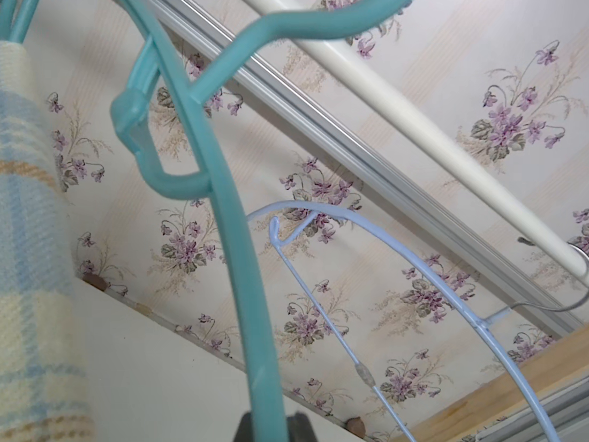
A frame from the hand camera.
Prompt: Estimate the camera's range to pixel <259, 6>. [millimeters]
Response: Maybe 140 mm.

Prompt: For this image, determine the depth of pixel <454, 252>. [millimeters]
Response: Around 489 mm.

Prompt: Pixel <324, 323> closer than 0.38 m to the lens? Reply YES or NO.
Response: NO

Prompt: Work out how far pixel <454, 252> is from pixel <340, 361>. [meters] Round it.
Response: Straight line: 0.28 m.

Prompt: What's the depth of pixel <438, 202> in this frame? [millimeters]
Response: Somewhere near 470 mm.

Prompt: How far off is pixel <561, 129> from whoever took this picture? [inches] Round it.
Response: Estimated at 18 in.

